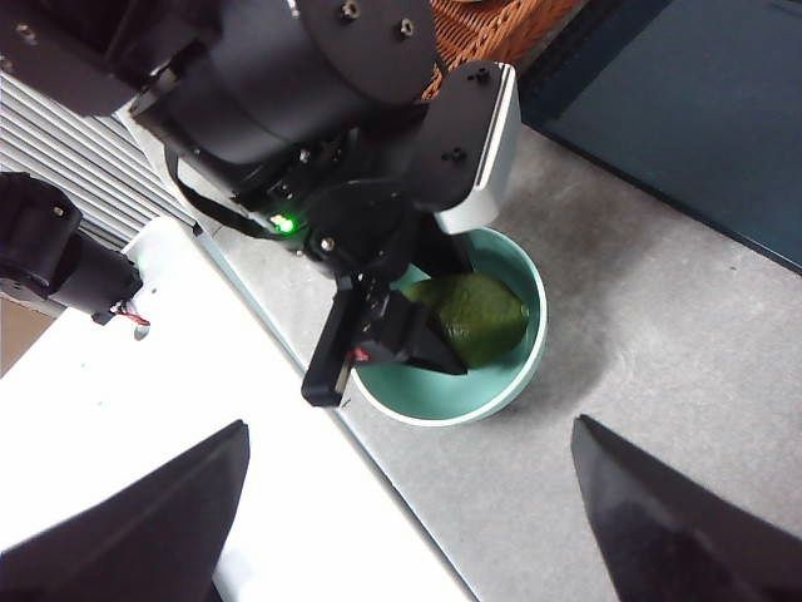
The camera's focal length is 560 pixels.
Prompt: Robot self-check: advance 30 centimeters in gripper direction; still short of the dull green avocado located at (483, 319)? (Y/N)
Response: N

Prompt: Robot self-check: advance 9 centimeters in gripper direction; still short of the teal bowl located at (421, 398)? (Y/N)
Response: Y

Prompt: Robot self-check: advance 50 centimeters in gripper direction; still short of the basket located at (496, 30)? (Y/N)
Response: N

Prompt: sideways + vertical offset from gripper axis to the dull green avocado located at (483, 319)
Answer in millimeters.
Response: 38 to the right, 46 down

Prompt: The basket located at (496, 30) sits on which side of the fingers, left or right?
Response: right

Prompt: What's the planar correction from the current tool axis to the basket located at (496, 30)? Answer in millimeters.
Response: 55 to the right, 101 up

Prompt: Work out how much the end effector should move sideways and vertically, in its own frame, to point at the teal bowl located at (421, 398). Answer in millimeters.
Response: 6 to the right, 106 down

